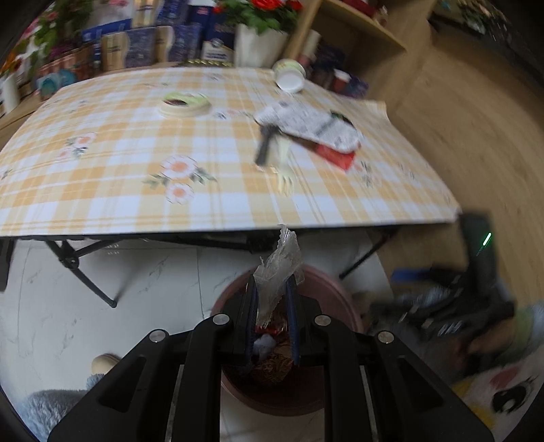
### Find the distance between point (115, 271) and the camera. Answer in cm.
54.1 cm

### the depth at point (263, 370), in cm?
34.9 cm

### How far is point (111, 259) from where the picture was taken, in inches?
21.9 in

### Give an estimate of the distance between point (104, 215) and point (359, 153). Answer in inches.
16.0 in

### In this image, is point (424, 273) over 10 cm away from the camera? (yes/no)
Yes

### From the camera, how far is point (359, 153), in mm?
358 mm

